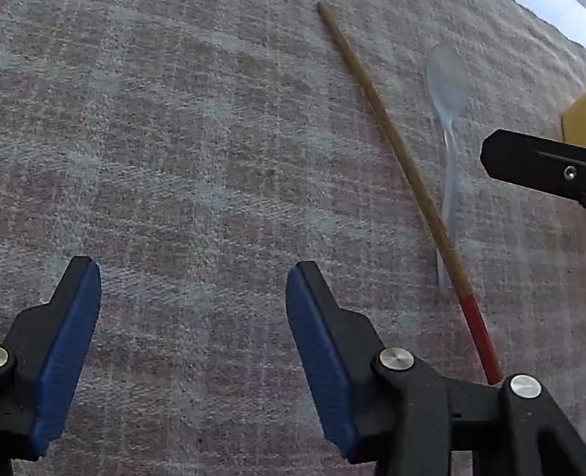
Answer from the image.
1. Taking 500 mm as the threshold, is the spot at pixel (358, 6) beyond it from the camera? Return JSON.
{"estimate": false}
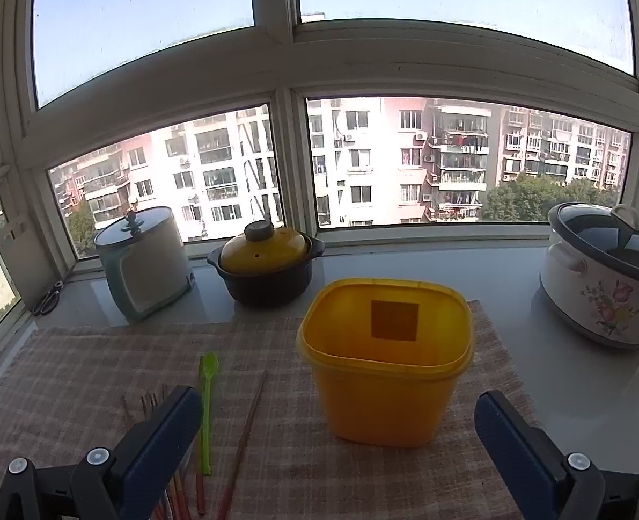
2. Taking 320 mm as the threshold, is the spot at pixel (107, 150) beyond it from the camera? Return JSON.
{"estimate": true}
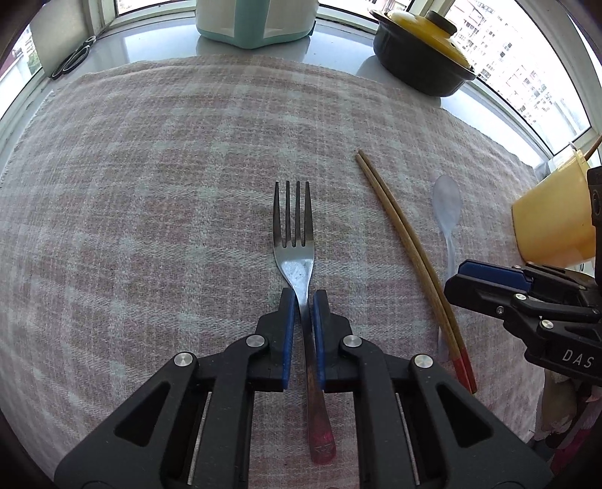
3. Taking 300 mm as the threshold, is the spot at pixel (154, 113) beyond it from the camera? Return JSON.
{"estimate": false}
